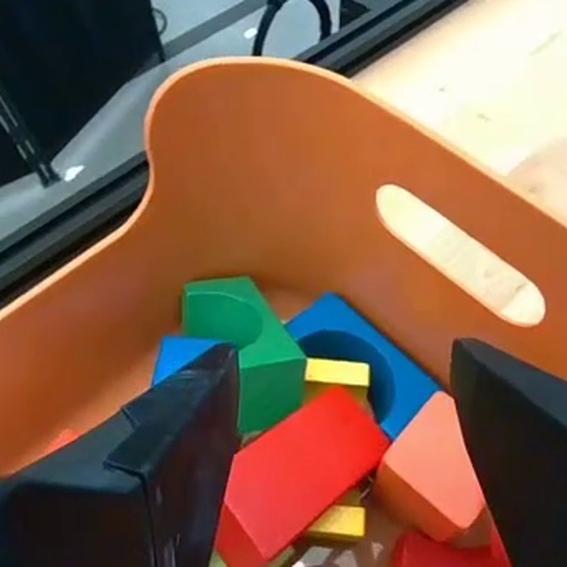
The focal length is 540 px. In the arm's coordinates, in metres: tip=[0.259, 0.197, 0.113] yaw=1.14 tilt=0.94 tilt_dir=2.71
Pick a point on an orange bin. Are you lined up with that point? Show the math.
Orange bin: pixel (305, 159)
Where the gripper would land if lowered vertically: (324, 465)
Error right in the image ≈ -0.006 m
Error up in the image ≈ 0.087 m
Image right, in the arm's axes = (cos(yaw), sin(yaw)) = (cos(1.14), sin(1.14)) = (0.418, 0.909)
Image up, in the arm's axes = (-sin(yaw), cos(yaw)) = (-0.909, 0.418)
Move = error right × image right + error up × image up = -0.006 × (0.418, 0.909) + 0.087 × (-0.909, 0.418) = (-0.082, 0.031) m
Target = tip + move = (0.259, 0.197) + (-0.082, 0.031) = (0.177, 0.228) m
Distance to move = √((-0.082)² + 0.031²) = 0.088 m
Lined up (within 0.02 m)? 0.088 ≥ 0.02, so no
